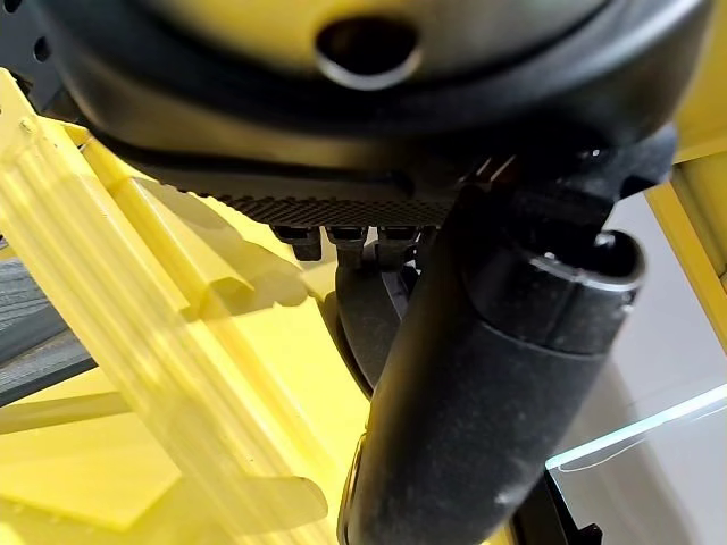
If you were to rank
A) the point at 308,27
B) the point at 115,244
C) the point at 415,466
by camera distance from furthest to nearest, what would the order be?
the point at 115,244
the point at 415,466
the point at 308,27

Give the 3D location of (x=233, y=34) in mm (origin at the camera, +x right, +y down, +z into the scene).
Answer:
(-17, -29, 40)

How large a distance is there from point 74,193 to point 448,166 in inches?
4.67

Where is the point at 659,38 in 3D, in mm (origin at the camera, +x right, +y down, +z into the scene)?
(34, -30, 41)

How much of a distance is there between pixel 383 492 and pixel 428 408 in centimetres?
2.5

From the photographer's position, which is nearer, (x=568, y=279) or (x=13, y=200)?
(x=568, y=279)

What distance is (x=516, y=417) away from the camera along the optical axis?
57 millimetres

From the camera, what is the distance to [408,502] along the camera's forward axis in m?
0.069

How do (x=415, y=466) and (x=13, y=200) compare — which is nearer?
(x=415, y=466)

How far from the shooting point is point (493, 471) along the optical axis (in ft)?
0.204

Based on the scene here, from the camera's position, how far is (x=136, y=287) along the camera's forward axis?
110 mm

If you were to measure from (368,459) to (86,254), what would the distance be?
0.110m

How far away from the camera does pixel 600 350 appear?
0.174ft

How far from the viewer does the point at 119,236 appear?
0.107 meters

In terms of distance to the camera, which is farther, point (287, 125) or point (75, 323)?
point (75, 323)

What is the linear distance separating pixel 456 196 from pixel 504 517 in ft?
0.211

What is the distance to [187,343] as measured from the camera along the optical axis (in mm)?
110

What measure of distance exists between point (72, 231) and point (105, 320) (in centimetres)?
3.1

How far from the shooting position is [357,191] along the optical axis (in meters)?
0.064

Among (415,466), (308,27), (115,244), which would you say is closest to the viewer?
(308,27)

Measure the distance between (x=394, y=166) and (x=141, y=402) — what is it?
0.403ft

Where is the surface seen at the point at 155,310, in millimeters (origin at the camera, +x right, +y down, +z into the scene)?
(-72, 8, 111)

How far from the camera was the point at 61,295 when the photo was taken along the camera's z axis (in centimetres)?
11.7
